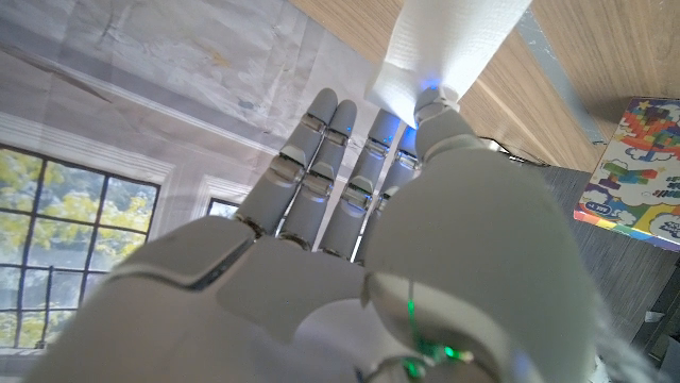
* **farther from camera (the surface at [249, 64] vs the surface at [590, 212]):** The surface at [249, 64].
